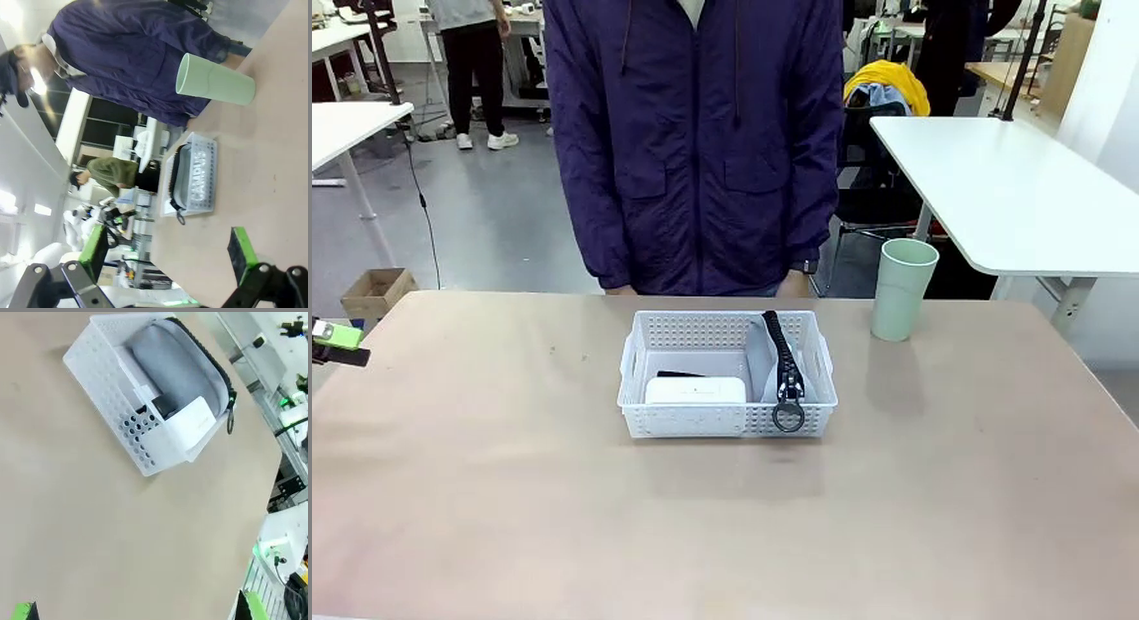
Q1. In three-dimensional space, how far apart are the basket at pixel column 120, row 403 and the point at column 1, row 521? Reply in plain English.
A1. Measured in 3D, the distance from the basket at pixel column 120, row 403 to the point at column 1, row 521 is 8.6 inches.

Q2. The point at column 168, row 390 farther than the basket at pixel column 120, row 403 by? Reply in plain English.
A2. With the basket at pixel column 120, row 403 set to zero depth, the point at column 168, row 390 sits at 6.2 inches.

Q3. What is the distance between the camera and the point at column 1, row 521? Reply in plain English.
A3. From where the picture was taken, the point at column 1, row 521 is about 11.3 inches away.

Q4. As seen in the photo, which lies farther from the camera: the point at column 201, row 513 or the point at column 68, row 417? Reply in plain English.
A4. Between the point at column 201, row 513 and the point at column 68, row 417, the one lying at greater depth is the point at column 201, row 513.

